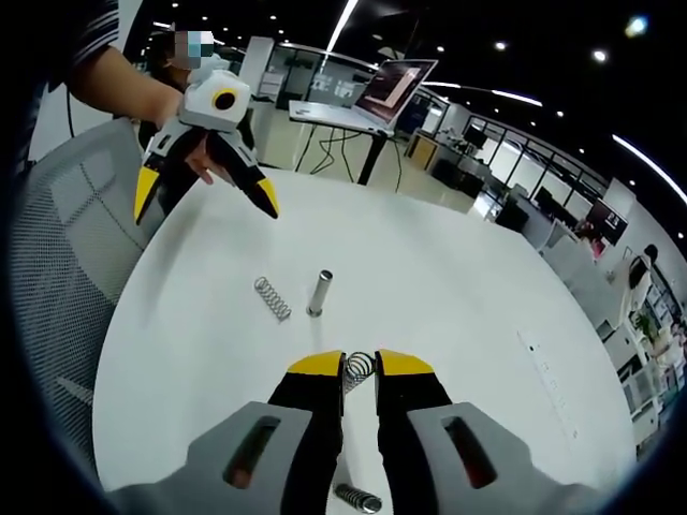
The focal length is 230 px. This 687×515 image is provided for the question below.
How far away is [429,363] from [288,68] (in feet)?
19.229

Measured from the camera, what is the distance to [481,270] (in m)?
0.434

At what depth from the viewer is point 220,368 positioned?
0.495 ft

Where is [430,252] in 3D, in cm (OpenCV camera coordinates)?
(15.0, -0.4, 41.7)

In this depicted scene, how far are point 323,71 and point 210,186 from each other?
544.6 centimetres

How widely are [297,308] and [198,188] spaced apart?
12.47 inches

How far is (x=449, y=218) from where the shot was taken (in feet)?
2.011

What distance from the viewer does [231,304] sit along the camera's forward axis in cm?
20.4

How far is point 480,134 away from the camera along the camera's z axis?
3506 millimetres

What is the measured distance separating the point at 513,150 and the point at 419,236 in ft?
19.037

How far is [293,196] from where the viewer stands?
41.6cm

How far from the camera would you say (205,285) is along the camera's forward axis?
0.207 meters

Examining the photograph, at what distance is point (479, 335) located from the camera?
0.278 metres

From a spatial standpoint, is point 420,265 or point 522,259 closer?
point 420,265

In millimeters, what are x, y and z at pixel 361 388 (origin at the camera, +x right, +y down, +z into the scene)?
(8, 122, 180)

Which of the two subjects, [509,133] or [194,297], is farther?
[509,133]

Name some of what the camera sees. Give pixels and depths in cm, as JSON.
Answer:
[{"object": "loose spring", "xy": [272, 298], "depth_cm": 22.2}]

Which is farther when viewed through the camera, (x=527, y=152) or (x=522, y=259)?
(x=527, y=152)
